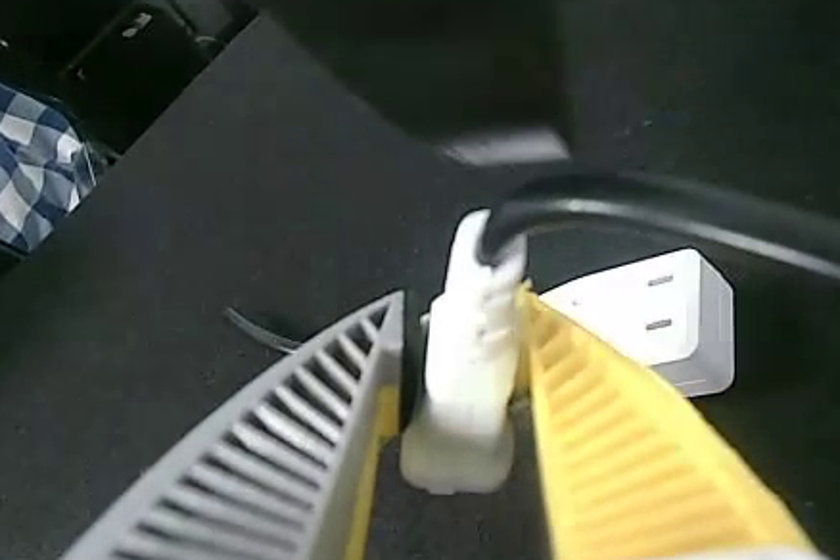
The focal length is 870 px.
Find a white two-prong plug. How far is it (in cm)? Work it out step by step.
Position in the image: (470, 390)
Edges: (424, 349), (518, 355)
Size in the image = √((518 − 424)² + (355 − 349)²) = 94 px
Physical size ≈ 1.2 cm
Depth = focal length × physical size / size in the image = 870 × 1.2 / 94 = 11.1 cm
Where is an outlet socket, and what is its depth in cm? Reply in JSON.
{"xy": [656, 319], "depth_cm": 20.0}
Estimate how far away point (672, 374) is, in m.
0.196
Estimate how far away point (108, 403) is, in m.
0.318
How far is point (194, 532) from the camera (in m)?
0.081
